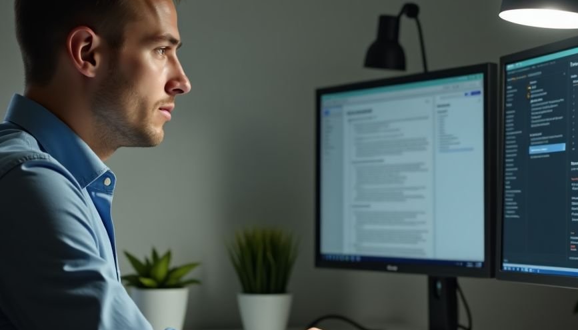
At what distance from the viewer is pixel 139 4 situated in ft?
3.97

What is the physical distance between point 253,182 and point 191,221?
0.62 feet

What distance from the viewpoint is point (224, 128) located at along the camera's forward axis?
6.81ft

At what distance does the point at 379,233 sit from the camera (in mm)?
1804

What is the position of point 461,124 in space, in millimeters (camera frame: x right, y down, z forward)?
(335, -79, 1632)

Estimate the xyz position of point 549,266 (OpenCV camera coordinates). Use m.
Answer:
(0.42, 0.16, 1.36)

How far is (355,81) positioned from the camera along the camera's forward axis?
2187 millimetres

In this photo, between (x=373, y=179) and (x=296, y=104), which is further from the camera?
(x=296, y=104)

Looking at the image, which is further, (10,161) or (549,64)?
(549,64)

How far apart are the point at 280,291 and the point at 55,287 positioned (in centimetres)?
104

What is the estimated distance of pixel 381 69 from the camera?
213cm

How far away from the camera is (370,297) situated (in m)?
2.19

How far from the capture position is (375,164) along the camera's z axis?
5.96 feet

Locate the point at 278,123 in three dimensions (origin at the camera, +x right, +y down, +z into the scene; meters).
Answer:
(-0.03, -0.11, 2.14)

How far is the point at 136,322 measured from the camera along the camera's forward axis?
0.92 metres

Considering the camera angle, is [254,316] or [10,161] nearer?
[10,161]

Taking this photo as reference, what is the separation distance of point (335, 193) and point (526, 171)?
1.91 feet

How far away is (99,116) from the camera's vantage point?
1.20 metres

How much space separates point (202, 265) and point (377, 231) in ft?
1.55

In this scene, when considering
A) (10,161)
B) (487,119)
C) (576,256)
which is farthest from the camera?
(487,119)

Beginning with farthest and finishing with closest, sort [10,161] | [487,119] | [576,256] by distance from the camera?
[487,119] → [576,256] → [10,161]

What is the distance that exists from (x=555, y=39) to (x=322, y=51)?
2.23 ft

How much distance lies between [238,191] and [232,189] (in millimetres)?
16
